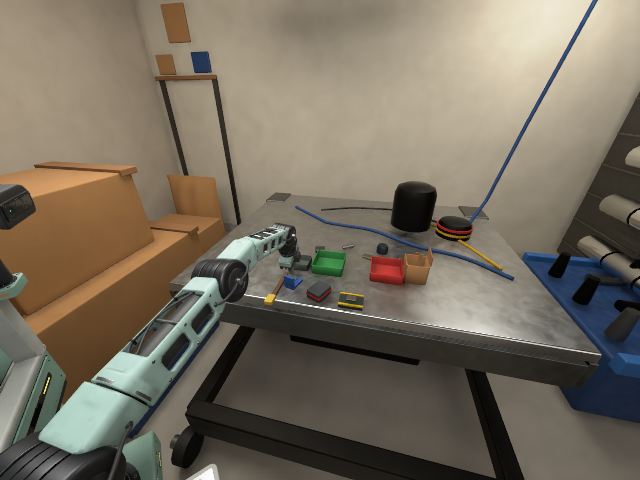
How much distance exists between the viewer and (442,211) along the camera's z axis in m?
1.929

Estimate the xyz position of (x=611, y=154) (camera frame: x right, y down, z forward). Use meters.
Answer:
(2.460, -0.721, 2.123)

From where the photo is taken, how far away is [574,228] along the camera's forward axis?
242.8cm

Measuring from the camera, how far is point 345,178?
282.6cm

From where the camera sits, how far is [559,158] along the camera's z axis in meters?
2.293

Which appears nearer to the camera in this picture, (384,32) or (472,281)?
(472,281)

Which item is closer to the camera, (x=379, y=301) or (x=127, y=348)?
(x=127, y=348)

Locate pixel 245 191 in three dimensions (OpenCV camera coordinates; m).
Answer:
(-0.946, -0.616, 3.194)

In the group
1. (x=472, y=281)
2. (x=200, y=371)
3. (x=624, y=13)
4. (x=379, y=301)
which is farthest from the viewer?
(x=624, y=13)

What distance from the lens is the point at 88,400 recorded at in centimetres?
35.5

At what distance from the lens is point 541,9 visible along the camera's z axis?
189.0cm

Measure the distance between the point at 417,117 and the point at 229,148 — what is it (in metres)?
2.080

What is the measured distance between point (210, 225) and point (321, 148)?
56.94 inches

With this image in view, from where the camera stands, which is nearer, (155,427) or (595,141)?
(155,427)

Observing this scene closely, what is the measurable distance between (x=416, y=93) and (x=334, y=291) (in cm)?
213.7

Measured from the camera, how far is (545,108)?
2.152 meters

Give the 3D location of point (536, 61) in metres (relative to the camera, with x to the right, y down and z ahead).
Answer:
(1.745, -1.439, 2.028)

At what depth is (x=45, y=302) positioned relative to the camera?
121.9cm

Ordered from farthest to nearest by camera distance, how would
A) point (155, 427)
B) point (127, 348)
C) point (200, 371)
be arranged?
point (200, 371) > point (155, 427) > point (127, 348)

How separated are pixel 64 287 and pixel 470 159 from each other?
318.6 cm

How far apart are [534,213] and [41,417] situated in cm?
346.5

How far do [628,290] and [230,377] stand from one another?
276.1cm

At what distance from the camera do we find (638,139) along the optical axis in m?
1.913
